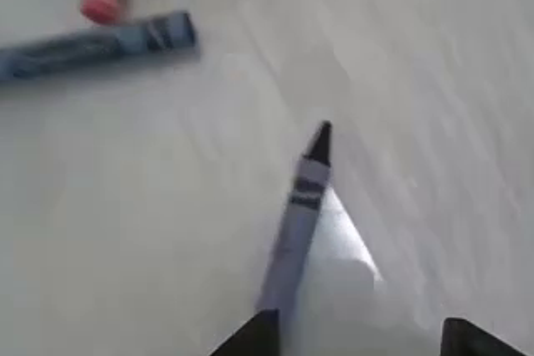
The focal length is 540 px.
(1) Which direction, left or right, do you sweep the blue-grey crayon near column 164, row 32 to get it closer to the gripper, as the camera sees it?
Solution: right
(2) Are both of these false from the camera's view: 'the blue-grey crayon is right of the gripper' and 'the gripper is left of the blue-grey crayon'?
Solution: yes
